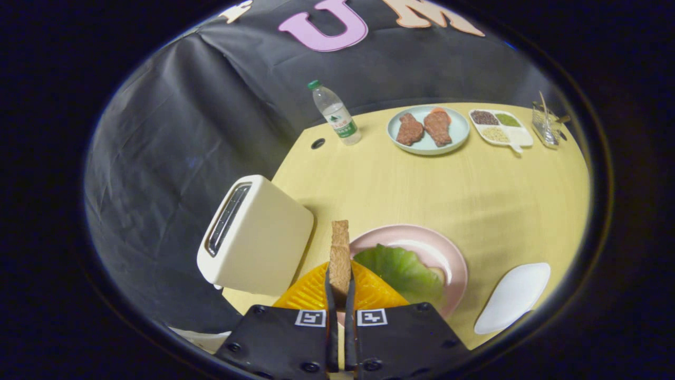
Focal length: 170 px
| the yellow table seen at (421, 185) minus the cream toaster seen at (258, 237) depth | 6 centimeters. |
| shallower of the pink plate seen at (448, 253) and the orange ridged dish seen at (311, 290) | The orange ridged dish. |
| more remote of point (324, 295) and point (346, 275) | Point (346, 275). |
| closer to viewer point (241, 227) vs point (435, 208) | Point (241, 227). |
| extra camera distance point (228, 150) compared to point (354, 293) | 48 centimeters. |
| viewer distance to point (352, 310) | 7 centimeters. |
